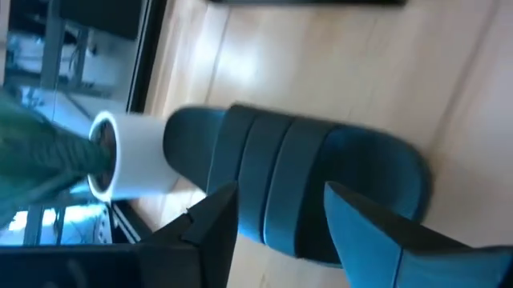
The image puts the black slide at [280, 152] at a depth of 6 inches.
